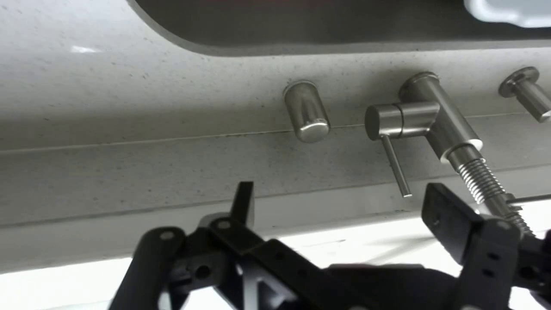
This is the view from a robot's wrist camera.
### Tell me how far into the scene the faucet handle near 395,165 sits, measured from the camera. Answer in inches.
14.0 inches

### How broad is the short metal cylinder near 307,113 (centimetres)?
4.1 centimetres

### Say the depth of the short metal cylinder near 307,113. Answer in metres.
0.363 metres

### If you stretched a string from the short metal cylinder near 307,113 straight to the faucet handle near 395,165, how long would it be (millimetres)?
116 millimetres

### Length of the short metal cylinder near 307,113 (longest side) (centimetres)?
7.8 centimetres

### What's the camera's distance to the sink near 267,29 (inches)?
14.9 inches

